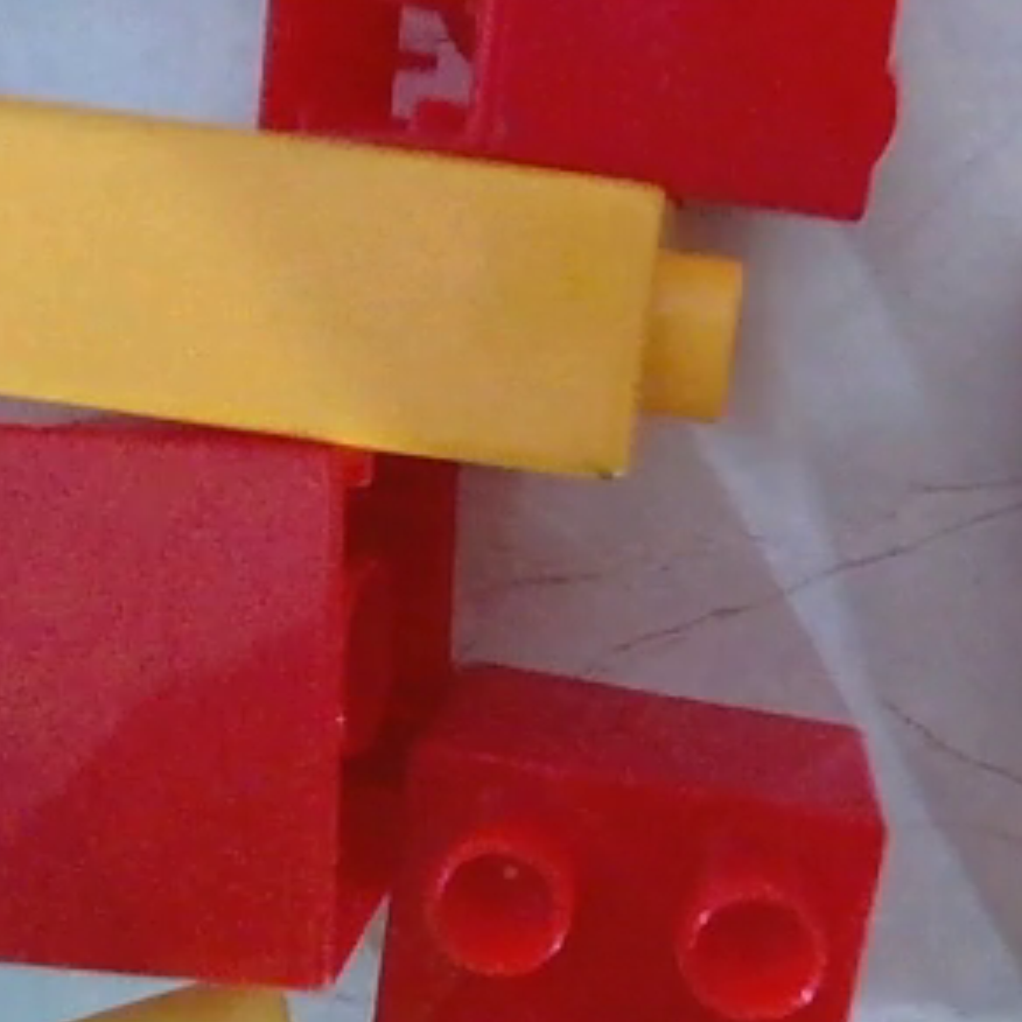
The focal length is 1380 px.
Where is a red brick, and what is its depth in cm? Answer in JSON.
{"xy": [621, 953], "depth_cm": 8.8}
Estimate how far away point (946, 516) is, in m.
0.10
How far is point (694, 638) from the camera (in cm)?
10.6
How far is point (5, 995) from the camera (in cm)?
11.4
